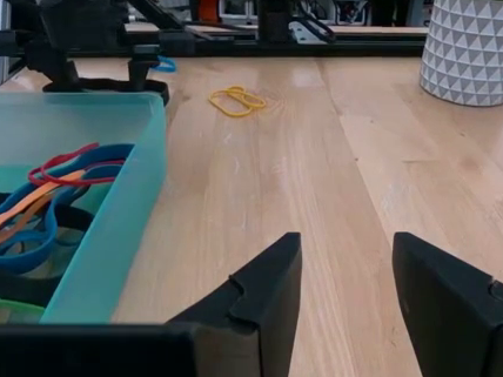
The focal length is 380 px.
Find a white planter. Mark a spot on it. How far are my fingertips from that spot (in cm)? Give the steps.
Where the fingertips would meet: pixel (345, 246), depth ≈ 10.9 cm
White planter: pixel (483, 32), depth ≈ 43.2 cm
Ahead = object depth - fingertip depth = 43.2 - 10.9 = 32.3 cm
Right of the fingertips ≈ 18.9 cm
Down from the fingertips ≈ -18.9 cm
Distance = √(ahead² + right² + down²) = √(32.3² + 18.9² + (-18.9)²) = 41.9 cm
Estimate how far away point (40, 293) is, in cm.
20.8
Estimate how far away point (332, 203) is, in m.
0.32
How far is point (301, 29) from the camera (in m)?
0.62
